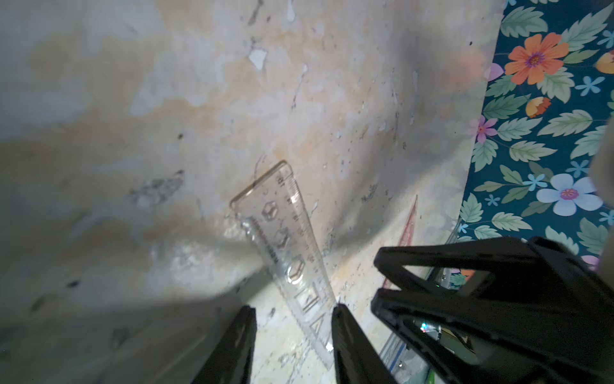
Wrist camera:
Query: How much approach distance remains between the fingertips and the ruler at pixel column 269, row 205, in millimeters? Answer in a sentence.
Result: Along the tool axis, the ruler at pixel column 269, row 205 sits beyond the tool tip by 20 mm.
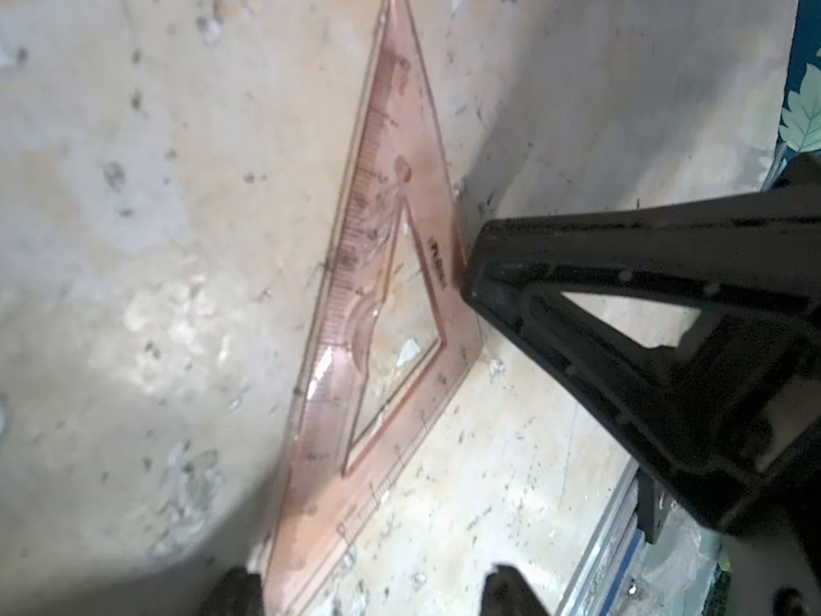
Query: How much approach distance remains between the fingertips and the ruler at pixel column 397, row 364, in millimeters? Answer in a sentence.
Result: Along the tool axis, the ruler at pixel column 397, row 364 sits beyond the tool tip by 35 mm.
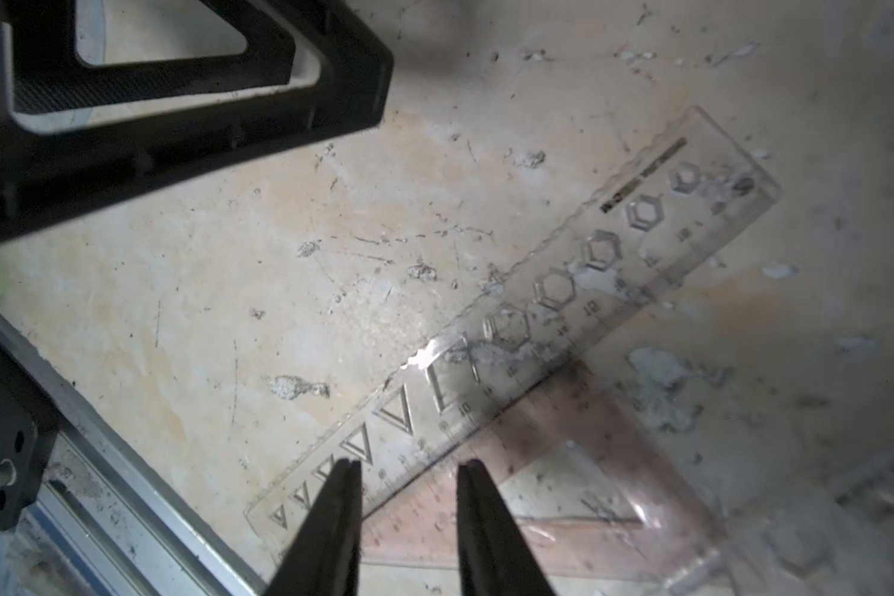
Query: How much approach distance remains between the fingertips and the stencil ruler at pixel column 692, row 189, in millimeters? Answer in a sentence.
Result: Along the tool axis, the stencil ruler at pixel column 692, row 189 sits beyond the tool tip by 42 mm.
